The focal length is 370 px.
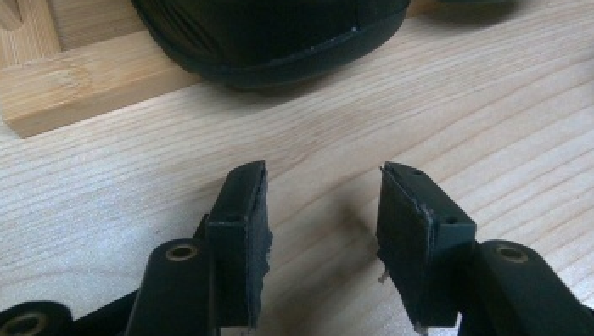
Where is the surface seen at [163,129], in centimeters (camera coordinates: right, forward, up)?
(-4.4, 12.1, 1.3)

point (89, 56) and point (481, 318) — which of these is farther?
point (89, 56)

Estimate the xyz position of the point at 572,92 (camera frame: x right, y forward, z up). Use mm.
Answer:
(106, 144, 29)

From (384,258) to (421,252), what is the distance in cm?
3.5

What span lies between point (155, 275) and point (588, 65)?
0.178 metres

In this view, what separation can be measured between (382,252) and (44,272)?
3.72 inches

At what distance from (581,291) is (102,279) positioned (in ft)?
0.458

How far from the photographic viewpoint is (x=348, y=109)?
0.131m

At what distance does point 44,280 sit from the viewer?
9.8 centimetres

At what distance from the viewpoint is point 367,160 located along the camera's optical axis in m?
0.123

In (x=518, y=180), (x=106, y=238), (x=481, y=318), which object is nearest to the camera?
(x=481, y=318)

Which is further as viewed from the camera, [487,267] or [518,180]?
[518,180]

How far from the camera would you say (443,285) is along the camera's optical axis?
0.071 meters

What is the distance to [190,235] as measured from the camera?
10.7 cm

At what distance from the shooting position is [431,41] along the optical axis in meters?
0.149

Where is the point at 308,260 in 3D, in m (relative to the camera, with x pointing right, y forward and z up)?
(0.003, 0.107, -0.027)

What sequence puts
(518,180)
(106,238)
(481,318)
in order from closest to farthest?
(481,318), (106,238), (518,180)

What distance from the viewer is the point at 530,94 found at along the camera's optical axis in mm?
142

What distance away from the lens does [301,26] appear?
0.308ft

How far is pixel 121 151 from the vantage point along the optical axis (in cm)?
11.6

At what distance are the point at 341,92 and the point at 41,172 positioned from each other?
0.333 ft

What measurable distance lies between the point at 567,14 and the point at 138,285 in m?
0.200

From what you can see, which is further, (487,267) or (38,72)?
(38,72)
